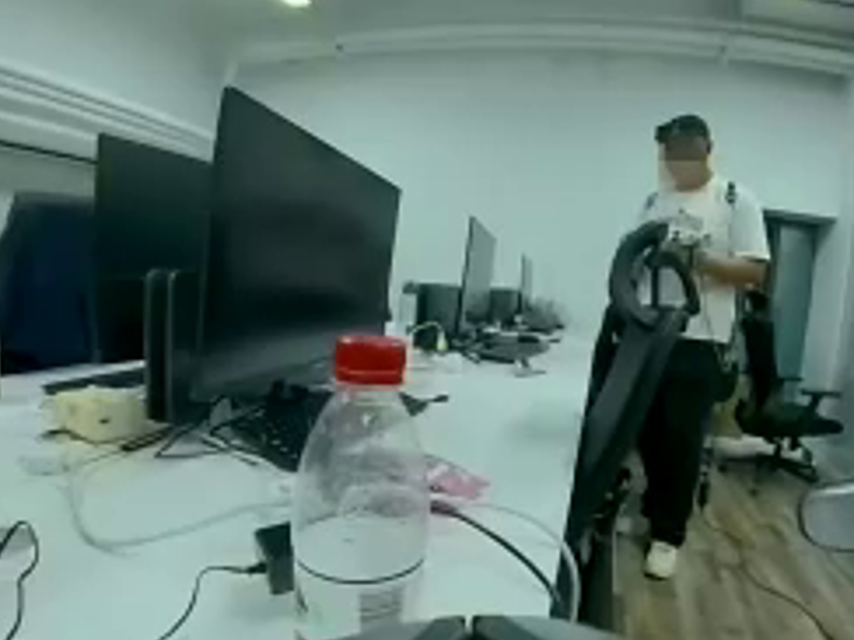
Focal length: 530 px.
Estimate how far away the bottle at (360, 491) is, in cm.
23.9
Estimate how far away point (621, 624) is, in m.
1.57
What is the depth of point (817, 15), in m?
2.70
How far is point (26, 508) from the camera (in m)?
0.46
